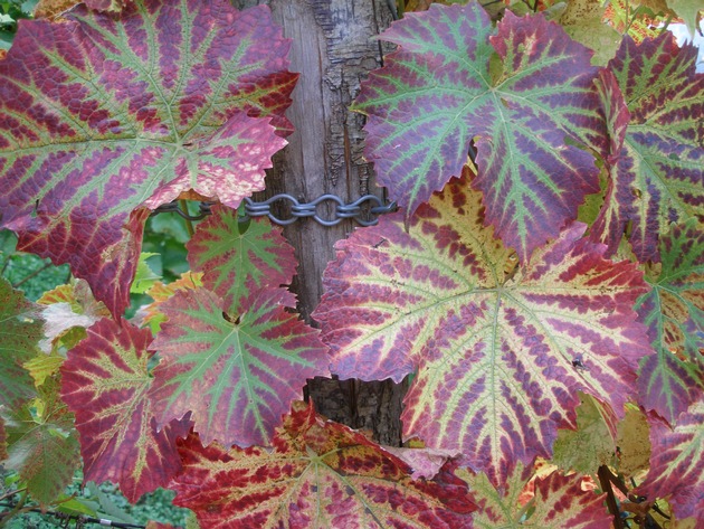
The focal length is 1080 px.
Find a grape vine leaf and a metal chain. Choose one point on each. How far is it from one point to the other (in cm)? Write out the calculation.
Grape vine leaf: pixel (481, 328), depth ≈ 49.1 cm
Metal chain: pixel (302, 209), depth ≈ 51.5 cm
Difference in the image plane ≈ 9.9 cm
Depth difference = 51.5 - 49.1 = 2.4 cm
Distance = √(difference in the image plane² + depth difference²) = √(9.9² + 2.4²) = 10.2 cm
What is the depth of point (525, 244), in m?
0.468
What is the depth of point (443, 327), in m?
0.488
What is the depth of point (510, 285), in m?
0.499
